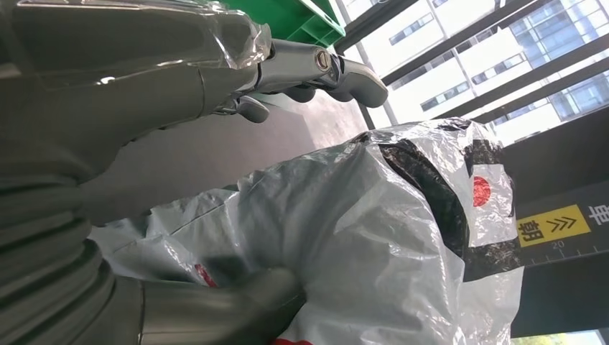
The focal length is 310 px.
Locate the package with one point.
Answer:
(388,236)

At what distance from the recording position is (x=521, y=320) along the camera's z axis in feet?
0.74
